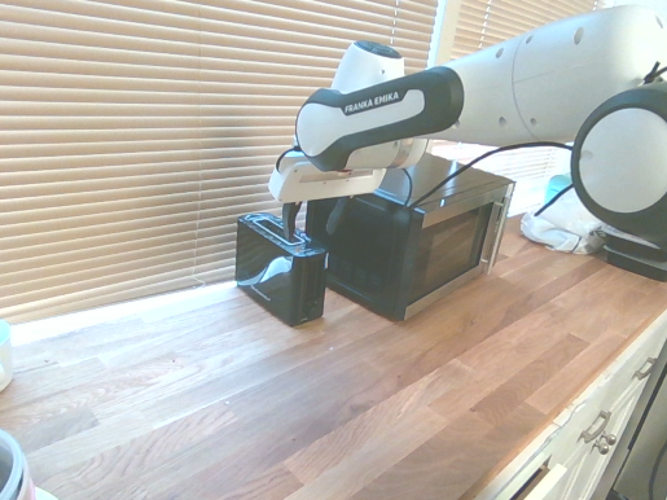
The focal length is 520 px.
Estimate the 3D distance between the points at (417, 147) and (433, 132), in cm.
15.9
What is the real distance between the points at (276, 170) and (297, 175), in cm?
3.2
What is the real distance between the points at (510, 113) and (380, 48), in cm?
28.5
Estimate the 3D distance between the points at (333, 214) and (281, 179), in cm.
17.1
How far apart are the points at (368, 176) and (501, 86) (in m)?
0.414
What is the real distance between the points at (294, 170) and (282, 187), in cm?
3.2
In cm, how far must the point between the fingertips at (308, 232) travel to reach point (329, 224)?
4.2
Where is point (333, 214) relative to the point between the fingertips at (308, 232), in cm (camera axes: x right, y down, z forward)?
4.3, -3.2, 0.2
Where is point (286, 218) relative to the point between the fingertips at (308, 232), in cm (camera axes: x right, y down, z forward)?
-2.7, -1.9, -6.0
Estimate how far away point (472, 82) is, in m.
0.488
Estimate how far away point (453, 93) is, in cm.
49.0
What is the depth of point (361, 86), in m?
0.691
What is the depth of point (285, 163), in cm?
75.5
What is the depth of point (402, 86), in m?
0.521
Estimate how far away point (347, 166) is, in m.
0.647
